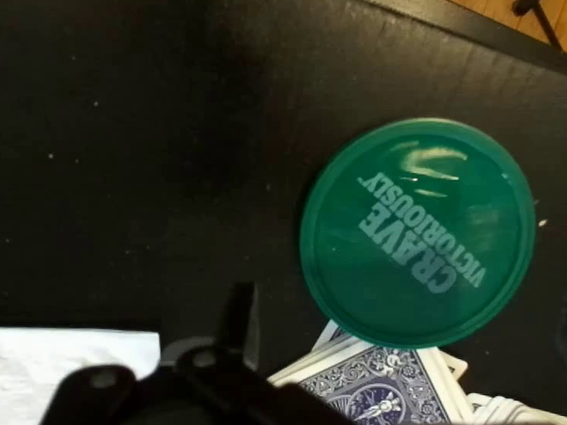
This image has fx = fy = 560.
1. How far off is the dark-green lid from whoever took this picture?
20.6 cm.
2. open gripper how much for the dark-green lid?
8.8 cm.
